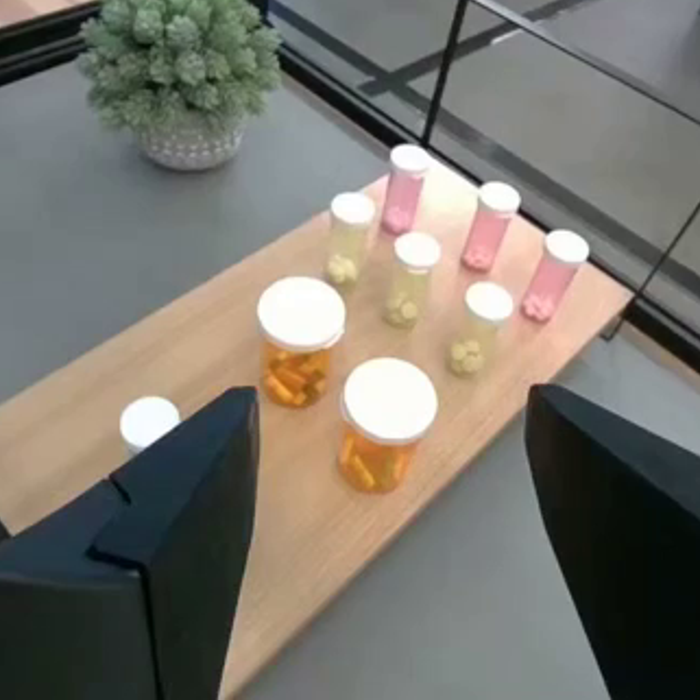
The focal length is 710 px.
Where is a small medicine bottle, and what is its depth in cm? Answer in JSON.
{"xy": [387, 393], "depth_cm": 33.9}
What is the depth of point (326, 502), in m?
0.37
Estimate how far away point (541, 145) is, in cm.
210.3
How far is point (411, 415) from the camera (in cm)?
33.3
